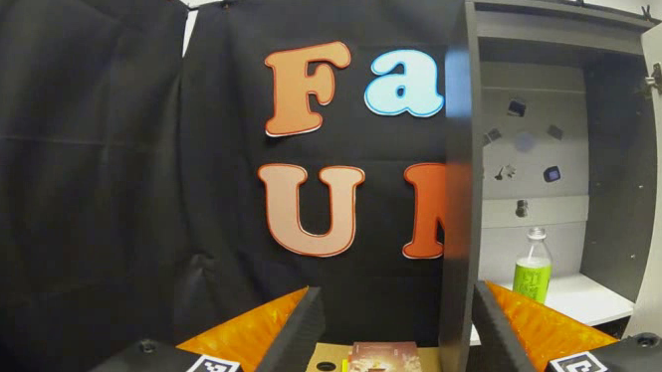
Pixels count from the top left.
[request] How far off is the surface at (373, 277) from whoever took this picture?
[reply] 0.944m
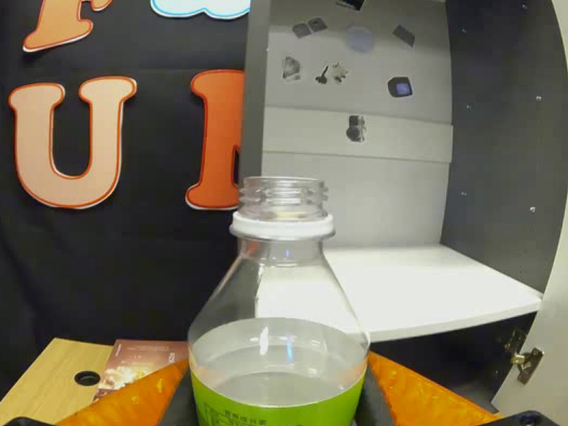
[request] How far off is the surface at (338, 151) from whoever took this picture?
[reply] 0.529m
